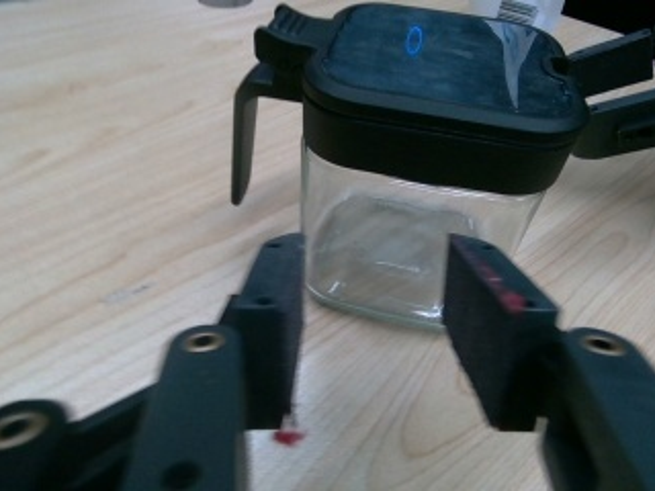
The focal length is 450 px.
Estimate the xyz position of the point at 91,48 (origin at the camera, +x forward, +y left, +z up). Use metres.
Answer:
(0.318, 0.169, 0.142)

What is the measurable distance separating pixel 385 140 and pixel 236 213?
0.361ft

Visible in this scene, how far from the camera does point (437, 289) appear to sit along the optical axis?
149 mm

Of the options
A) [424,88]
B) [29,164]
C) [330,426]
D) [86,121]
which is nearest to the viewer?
[424,88]

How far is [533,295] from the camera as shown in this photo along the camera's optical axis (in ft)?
0.248

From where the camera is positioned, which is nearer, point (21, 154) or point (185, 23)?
point (21, 154)

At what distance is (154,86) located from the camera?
0.283 m

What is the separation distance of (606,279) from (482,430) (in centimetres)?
9.7

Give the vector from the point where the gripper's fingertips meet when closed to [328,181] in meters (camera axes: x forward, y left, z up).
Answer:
(0.017, 0.010, 0.026)

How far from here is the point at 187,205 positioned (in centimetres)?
20.6

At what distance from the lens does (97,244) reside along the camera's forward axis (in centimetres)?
18.6

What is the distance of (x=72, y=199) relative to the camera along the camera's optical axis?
0.675 feet

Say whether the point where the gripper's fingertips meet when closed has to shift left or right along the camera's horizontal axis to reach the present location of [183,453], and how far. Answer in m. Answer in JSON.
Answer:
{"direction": "left", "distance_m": 0.026}

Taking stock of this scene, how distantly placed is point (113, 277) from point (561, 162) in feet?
0.527

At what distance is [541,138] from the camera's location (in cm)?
10.5

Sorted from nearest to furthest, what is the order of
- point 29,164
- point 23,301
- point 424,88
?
point 424,88 < point 23,301 < point 29,164

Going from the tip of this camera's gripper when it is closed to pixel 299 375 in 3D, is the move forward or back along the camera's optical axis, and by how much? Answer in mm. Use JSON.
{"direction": "forward", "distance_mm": 37}

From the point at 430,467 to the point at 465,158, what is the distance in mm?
90

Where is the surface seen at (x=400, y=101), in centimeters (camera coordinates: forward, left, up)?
(10.9, -1.8, 3.6)

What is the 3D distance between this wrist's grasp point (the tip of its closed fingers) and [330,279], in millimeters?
48

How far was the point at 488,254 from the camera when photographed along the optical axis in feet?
0.299

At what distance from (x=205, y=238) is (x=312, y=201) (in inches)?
2.80

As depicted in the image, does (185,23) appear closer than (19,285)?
No

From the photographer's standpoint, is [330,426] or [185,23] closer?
[330,426]

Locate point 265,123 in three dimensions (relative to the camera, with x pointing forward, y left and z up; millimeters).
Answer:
(260, 36, 71)

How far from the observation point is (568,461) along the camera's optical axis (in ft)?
0.212

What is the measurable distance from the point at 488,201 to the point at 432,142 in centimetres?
2.6
